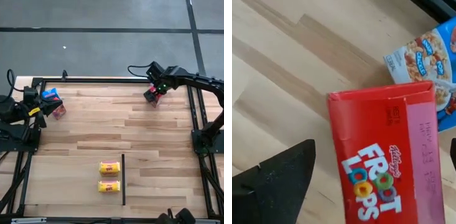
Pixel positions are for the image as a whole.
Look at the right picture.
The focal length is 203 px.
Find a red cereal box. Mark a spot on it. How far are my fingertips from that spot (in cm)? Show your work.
Where the fingertips would meet: at (386, 147), depth ≈ 10.9 cm
Red cereal box: at (388, 155), depth ≈ 7.8 cm
Ahead = object depth - fingertip depth = 7.8 - 10.9 = -3.1 cm
Right of the fingertips ≈ -0.2 cm
Down from the fingertips ≈ -0.2 cm
Distance = √(ahead² + right² + down²) = √((-3.1)² + (-0.2)² + (-0.2)²) = 3.1 cm
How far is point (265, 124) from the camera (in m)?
0.196
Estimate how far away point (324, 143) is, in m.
0.201
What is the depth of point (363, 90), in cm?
7.8
